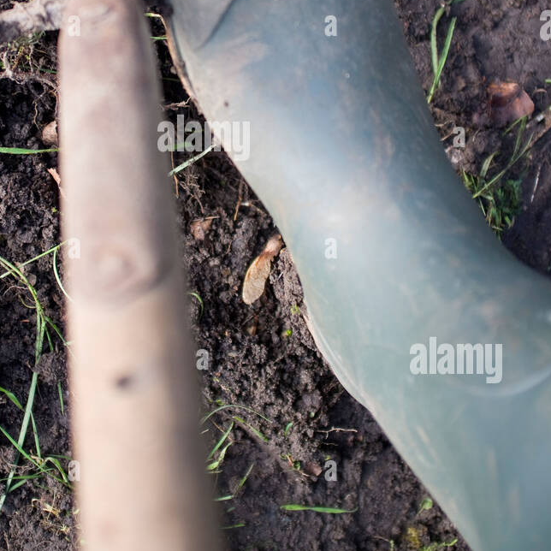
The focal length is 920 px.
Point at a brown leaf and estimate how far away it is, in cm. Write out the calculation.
Position in the image: (261, 271)
Endpoints: (245, 305), (277, 233)
Size in pixels = √((277 − 245)² + (305 − 233)²) = 79 px
Physical size ≈ 3.8 cm
Depth = focal length × physical size / size in pixels = 920 × 3.8 / 79 = 44.3 cm
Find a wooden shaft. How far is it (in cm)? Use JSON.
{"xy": [136, 370], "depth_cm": 28.3}
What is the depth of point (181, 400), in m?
0.283
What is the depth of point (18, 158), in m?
0.446
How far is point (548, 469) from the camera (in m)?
0.319
